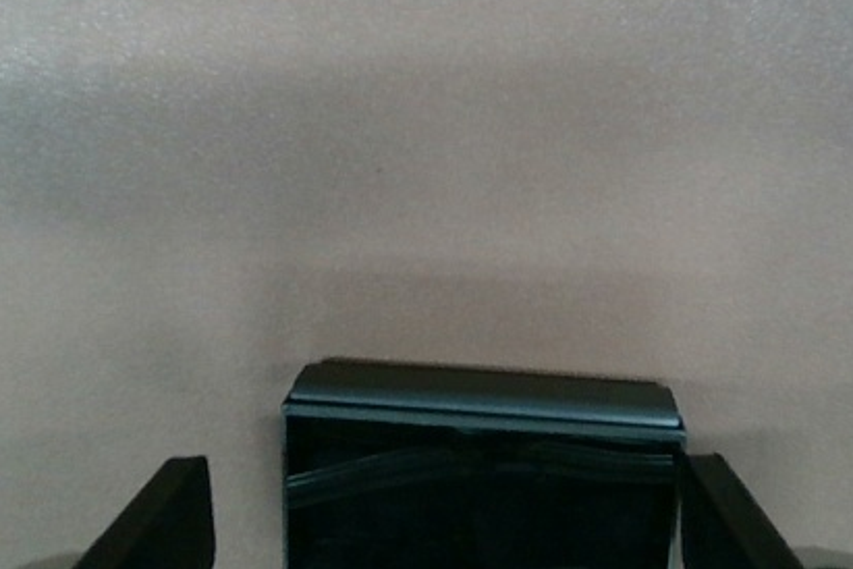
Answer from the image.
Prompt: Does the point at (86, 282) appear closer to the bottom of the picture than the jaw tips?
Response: no

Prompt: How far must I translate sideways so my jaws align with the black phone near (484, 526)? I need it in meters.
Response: right: 0.008 m

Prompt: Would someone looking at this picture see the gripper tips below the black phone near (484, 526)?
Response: no

